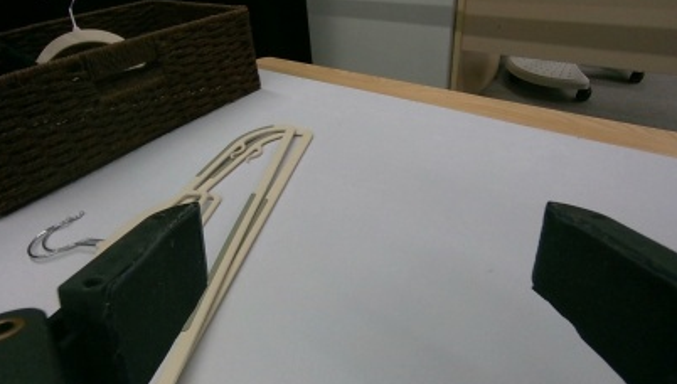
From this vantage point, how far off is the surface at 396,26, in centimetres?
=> 149.2
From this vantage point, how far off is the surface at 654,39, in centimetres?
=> 109.1
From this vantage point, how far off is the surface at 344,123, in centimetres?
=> 45.9
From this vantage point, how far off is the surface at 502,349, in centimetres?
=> 21.9
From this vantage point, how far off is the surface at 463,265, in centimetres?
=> 27.0
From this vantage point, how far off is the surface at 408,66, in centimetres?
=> 156.9
